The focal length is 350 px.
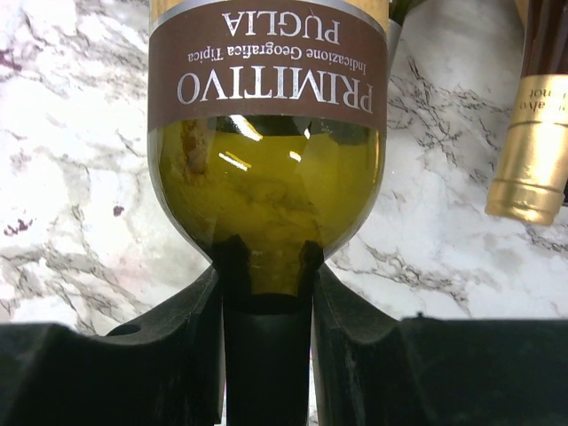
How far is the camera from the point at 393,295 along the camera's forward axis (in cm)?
30.0

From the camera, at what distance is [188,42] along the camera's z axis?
8.1 centimetres

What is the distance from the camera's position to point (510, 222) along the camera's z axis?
0.300 metres

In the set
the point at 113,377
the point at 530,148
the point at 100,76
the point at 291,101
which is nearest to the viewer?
the point at 113,377

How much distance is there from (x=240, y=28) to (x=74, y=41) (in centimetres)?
27.0

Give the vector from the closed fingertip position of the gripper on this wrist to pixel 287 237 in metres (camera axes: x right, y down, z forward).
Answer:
(0.006, -0.014, -0.057)

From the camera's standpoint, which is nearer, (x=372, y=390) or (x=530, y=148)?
(x=372, y=390)

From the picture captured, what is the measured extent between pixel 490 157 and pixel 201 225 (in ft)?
0.936

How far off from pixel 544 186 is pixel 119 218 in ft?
0.934

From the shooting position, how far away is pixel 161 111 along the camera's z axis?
0.291 feet

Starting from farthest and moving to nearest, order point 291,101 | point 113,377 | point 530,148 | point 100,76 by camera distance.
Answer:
point 100,76 > point 530,148 > point 291,101 > point 113,377

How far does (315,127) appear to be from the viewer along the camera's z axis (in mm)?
81

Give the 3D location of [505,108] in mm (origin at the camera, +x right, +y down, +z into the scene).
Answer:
(186, -91, 292)

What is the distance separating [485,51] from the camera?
0.942 feet

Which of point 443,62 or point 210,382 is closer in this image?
point 210,382

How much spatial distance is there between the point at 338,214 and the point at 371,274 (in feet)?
0.723

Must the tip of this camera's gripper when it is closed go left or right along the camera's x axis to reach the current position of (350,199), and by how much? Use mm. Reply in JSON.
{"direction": "right", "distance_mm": 23}

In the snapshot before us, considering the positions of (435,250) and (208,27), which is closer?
(208,27)

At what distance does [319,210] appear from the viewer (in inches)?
3.51

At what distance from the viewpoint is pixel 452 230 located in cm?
29.8

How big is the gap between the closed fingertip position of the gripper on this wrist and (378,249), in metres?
0.170

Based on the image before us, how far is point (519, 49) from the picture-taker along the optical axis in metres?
0.288

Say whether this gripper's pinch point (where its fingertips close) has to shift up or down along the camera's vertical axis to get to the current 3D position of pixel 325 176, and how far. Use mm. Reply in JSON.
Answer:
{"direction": "up", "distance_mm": 29}

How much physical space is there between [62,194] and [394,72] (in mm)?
291

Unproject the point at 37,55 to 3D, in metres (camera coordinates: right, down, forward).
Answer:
(-0.198, -0.127, 0.273)

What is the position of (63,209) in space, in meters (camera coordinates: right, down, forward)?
(-0.183, -0.005, 0.283)

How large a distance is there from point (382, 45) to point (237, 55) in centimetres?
4.3
